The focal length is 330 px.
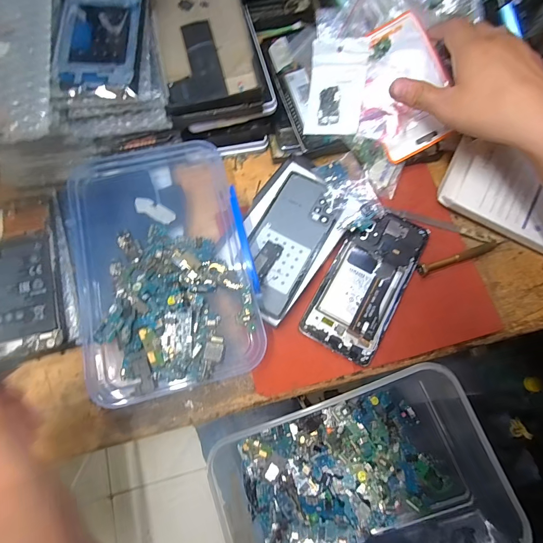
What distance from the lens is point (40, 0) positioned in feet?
0.95

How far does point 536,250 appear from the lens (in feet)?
1.15

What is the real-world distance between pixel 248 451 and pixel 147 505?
2.527 ft

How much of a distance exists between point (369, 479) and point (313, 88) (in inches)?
16.83

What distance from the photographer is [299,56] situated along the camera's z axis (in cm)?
38.6

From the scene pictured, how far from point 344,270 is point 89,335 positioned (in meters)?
0.26

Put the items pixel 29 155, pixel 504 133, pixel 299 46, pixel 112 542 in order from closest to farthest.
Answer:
pixel 504 133 → pixel 29 155 → pixel 299 46 → pixel 112 542

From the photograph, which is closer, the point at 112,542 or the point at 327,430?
the point at 327,430

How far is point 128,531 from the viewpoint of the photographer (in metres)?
0.91

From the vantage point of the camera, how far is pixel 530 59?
0.866ft

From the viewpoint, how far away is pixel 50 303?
321mm

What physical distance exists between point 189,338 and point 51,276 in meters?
0.16

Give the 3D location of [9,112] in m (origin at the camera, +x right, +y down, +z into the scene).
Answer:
(-0.205, -0.125, 0.257)

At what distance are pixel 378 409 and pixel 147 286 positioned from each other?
0.922 feet

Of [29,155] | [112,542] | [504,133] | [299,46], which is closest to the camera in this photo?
[504,133]

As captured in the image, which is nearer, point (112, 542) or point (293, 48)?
point (293, 48)

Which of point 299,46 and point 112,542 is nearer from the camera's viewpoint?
point 299,46

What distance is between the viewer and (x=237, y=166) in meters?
0.40

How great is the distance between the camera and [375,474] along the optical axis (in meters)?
0.35

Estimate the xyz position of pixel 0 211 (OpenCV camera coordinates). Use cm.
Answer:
(-27.8, -6.1, 33.7)

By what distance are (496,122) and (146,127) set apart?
315 millimetres

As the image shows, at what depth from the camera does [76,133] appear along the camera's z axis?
1.015 ft

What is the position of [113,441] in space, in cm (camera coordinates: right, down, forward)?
(-14.9, 16.1, 31.0)
